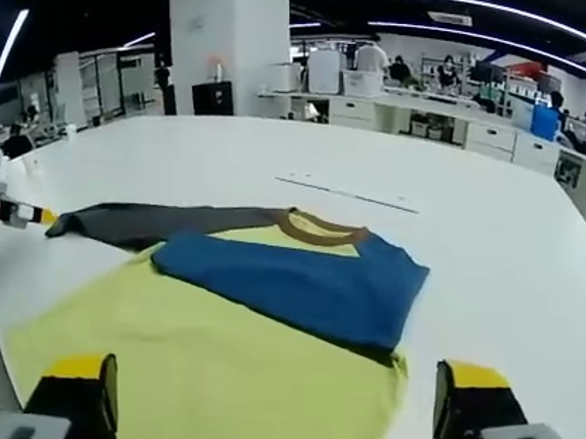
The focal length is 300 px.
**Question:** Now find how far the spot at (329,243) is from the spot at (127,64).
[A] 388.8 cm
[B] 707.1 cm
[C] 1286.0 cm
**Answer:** [B]

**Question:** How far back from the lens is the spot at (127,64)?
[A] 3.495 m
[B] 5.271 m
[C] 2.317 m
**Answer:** [B]

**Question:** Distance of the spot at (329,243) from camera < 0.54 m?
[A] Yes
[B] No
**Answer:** [A]

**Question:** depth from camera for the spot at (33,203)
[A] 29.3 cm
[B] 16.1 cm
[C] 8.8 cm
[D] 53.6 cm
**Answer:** [D]

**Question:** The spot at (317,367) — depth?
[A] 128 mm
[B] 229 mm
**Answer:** [B]

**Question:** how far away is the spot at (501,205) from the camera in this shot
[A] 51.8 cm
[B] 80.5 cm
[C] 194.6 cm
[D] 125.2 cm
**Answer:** [A]

